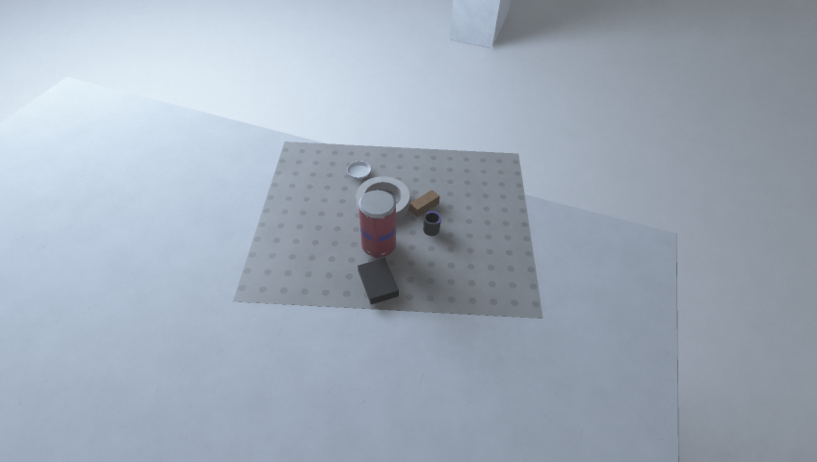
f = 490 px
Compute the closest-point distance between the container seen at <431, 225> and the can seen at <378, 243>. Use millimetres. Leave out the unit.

61

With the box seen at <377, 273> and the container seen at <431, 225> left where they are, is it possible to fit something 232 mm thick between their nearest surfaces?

No.

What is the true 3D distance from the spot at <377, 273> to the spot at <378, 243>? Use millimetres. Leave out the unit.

56

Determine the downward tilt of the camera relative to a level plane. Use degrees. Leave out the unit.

50

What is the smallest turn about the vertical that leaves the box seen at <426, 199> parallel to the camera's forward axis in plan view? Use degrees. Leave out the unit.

47

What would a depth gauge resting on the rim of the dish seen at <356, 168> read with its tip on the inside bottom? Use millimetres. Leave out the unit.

9

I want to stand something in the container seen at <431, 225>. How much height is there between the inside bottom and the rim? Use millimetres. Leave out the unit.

29

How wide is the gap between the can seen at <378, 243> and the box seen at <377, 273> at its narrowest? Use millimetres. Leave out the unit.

14

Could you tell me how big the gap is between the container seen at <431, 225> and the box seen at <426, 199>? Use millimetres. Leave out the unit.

25

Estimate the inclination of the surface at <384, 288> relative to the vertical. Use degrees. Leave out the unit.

89

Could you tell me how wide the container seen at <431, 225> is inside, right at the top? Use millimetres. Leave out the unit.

27

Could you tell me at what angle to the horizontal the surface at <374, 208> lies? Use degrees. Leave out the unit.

1

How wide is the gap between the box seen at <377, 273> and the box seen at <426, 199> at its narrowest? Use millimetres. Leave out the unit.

133

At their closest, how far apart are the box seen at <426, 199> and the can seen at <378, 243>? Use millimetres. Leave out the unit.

72

